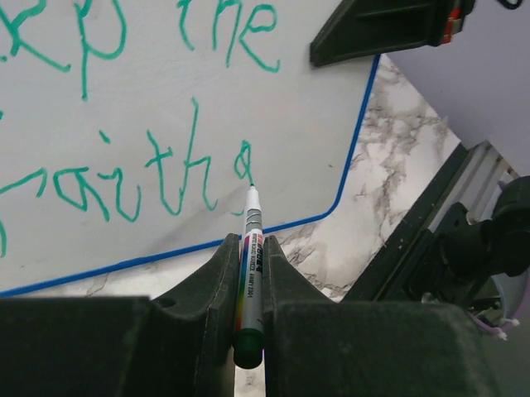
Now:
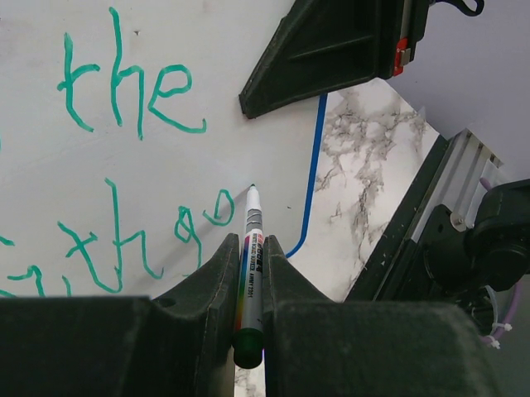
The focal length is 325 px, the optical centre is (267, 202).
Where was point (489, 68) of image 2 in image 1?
[514, 81]
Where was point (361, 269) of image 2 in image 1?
[381, 246]
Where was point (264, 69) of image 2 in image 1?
[336, 23]
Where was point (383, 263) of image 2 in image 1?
[399, 247]
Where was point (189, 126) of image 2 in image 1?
[266, 63]
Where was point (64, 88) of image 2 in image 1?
[181, 6]
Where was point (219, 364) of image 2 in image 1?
on the gripper
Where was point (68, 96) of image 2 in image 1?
[182, 13]
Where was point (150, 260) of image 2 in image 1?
[208, 189]
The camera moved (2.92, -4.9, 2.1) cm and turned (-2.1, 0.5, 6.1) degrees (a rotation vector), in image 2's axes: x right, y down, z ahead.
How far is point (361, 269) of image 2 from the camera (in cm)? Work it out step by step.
In image 1: (381, 246)
Lens distortion: small
Corrected for the turn = (381, 246) rotated by (2.1, -0.5, -6.1) degrees = (381, 222)
Shift in y = 222 - 269 = -47 px
Pixels from centre = 222 - 202 = 20 px
Depth = (focal length * move down - pixels from centre * move ahead) / shift = (325 * (-4.9) - 20 * 2.1) / (-47) = (-1592.5 - 42) / (-47) = -1634.5 / (-47) = 34.8 cm
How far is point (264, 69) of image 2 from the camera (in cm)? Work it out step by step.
In image 1: (336, 23)
Lens distortion: small
Corrected for the turn = (336, 23) rotated by (2.1, -0.5, -6.1) degrees = (314, 1)
Shift in y = 1 - 69 = -68 px
Pixels from centre = 1 - 202 = -201 px
Depth = (focal length * move down - pixels from centre * move ahead) / shift = (325 * (-4.9) - (-201) * 2.1) / (-68) = (-1592.5 - (-422.1)) / (-68) = -1170.4 / (-68) = 17.2 cm
